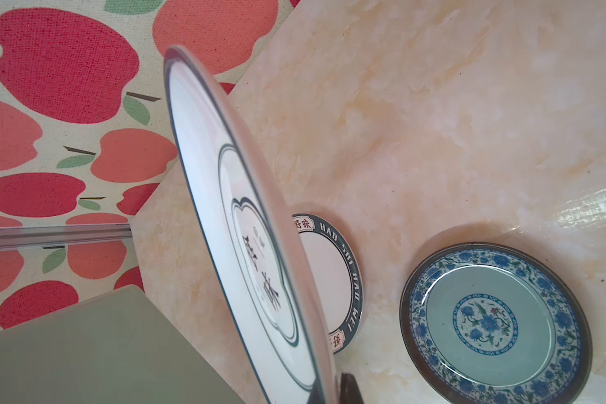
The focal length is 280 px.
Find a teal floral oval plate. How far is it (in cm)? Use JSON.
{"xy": [495, 330], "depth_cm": 25.6}
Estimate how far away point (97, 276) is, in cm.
74.3
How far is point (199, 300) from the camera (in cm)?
57.7
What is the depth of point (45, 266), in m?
0.68
